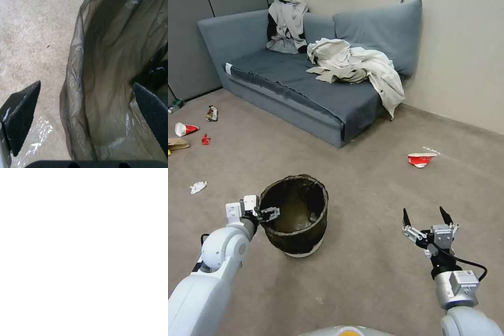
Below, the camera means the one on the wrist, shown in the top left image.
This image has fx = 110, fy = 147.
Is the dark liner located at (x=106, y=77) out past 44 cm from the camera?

No.

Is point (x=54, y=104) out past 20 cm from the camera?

Yes.

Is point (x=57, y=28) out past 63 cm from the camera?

No.

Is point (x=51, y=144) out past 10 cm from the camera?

Yes.

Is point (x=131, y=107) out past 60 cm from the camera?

No.

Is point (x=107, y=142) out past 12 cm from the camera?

Yes.

